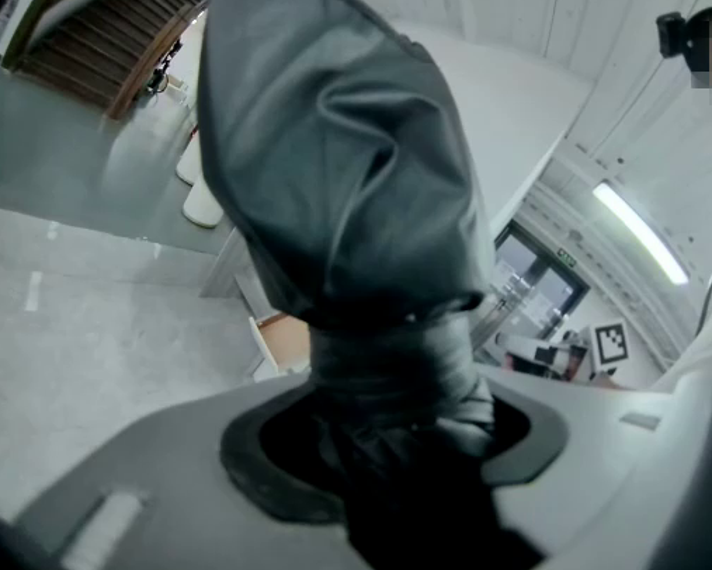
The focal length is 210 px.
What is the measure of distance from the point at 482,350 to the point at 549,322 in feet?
4.277

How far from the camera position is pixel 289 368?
739mm

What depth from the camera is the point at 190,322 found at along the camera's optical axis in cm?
108.8

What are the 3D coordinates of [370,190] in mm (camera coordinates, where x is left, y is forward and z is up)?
(-4, 62, 30)

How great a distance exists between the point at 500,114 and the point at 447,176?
146.1 centimetres

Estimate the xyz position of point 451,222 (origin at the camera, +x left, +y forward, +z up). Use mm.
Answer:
(-31, 63, 20)

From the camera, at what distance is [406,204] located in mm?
62

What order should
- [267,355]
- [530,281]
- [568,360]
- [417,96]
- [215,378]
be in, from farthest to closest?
[530,281] > [215,378] > [267,355] > [568,360] > [417,96]

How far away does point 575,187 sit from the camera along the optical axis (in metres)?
1.405

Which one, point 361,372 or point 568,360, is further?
point 568,360

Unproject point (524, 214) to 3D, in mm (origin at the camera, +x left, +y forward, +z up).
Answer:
(-2394, 2349, 986)

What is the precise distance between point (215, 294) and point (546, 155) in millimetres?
2252

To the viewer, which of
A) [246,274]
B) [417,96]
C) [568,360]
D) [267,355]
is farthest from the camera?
[246,274]

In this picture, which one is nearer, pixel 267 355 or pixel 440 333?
pixel 440 333

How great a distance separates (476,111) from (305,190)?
146.2 cm

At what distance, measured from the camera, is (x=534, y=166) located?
0.782 meters

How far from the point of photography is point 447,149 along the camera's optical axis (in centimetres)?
5.9

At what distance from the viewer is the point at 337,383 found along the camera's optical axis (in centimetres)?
7.9

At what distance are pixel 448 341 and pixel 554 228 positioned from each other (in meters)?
3.620

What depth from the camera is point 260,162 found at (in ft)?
0.192

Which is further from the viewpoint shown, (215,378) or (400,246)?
(215,378)

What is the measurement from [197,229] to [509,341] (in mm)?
1691

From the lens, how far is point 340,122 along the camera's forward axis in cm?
5.7
